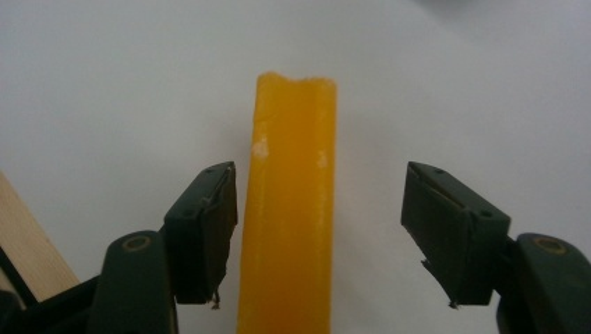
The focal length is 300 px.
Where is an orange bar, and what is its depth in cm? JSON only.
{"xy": [283, 306], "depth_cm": 9.0}
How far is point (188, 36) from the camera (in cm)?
18.0
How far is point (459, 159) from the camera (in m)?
0.168
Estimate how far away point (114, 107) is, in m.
0.170
